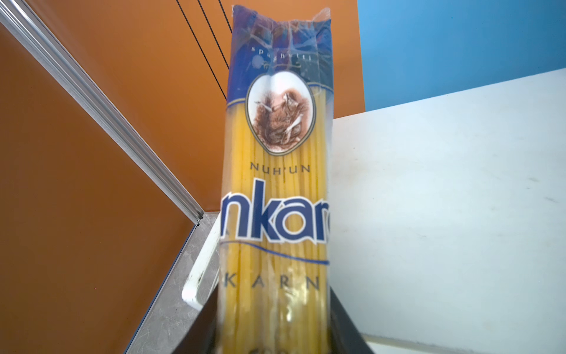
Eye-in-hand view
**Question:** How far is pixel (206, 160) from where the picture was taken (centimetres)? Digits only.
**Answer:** 58.0

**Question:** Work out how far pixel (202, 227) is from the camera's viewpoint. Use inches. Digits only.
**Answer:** 27.6

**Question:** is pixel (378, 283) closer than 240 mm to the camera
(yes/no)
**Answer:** Yes.

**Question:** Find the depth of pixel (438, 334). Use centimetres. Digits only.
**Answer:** 8.6

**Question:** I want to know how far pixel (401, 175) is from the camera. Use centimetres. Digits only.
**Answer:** 14.9

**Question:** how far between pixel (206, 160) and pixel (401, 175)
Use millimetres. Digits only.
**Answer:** 526

